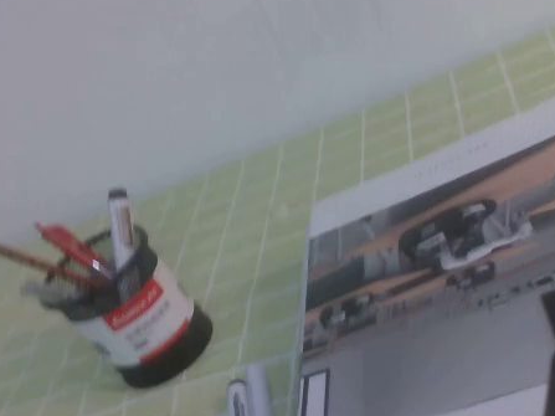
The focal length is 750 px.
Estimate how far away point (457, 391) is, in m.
0.346
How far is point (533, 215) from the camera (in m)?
0.415
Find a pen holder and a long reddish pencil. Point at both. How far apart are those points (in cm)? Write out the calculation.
Pen holder: at (153, 333), depth ~ 54.5 cm
Long reddish pencil: at (18, 256), depth ~ 56.3 cm
Gap across the image ~ 11.8 cm
Depth gap = 56.3 - 54.5 = 1.8 cm
Straight-line distance = sqrt(gap across the image**2 + depth gap**2) = sqrt(11.8**2 + 1.8**2) = 11.9 cm
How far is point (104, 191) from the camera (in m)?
0.880
